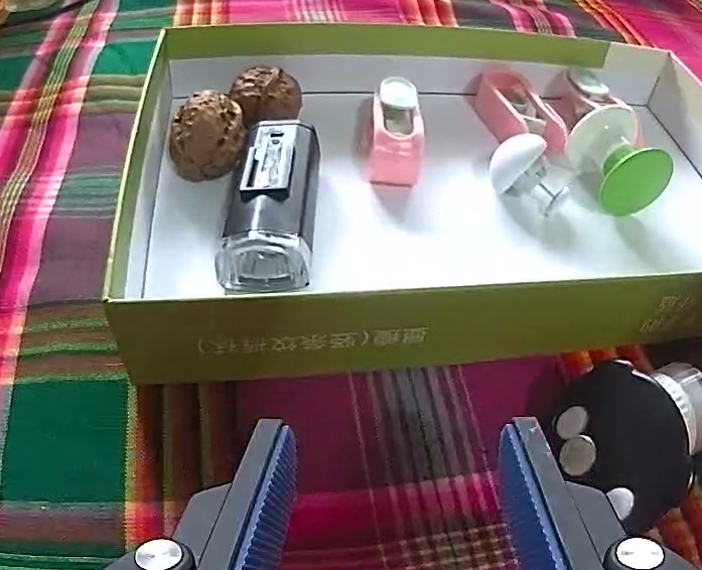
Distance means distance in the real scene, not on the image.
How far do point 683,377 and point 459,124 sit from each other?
0.150 m

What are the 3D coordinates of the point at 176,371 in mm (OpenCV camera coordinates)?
(-47, 23, 161)

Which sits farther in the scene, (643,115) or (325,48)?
(643,115)

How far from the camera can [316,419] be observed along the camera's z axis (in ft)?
0.544

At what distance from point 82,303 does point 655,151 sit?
20.5cm

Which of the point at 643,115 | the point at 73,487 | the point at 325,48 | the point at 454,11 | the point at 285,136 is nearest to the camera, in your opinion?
the point at 73,487

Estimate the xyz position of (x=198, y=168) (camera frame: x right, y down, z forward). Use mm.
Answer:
(-53, -40, 209)

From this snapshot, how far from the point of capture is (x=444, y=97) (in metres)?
0.271

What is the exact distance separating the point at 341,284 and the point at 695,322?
0.118 meters

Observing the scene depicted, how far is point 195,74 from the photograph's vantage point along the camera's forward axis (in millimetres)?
248

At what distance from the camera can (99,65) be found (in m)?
0.272

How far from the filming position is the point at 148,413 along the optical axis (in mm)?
162

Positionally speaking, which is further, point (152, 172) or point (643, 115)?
point (643, 115)

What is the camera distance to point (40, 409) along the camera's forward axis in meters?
0.159

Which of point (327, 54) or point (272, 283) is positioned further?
point (327, 54)

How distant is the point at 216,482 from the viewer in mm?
151

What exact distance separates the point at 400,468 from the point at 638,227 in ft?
0.465

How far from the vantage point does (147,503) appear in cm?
14.5

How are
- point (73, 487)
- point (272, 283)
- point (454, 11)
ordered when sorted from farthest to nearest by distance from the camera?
point (454, 11), point (272, 283), point (73, 487)

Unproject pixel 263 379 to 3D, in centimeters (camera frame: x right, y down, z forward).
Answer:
(-2.5, 2.6, 17.2)

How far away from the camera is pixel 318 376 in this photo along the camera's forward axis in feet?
0.572

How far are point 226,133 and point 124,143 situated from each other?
0.057 meters

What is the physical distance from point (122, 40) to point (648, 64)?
269mm
